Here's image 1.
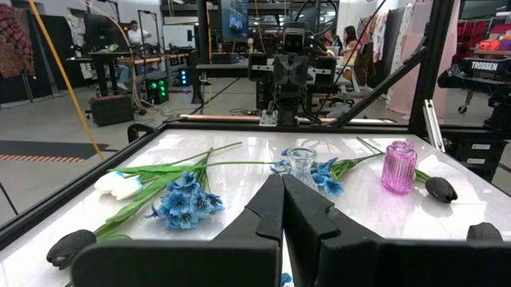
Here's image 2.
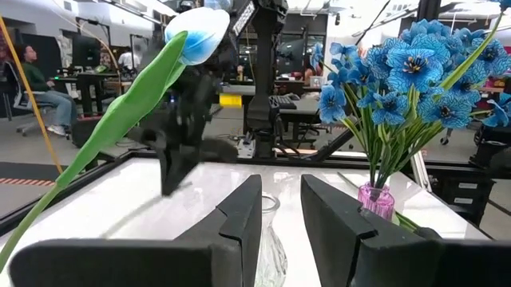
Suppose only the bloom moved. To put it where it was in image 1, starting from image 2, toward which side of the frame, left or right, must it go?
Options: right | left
left
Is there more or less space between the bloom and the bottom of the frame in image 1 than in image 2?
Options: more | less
less
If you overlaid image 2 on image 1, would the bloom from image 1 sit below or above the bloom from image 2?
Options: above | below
below
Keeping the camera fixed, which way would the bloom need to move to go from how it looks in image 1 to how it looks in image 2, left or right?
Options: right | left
right
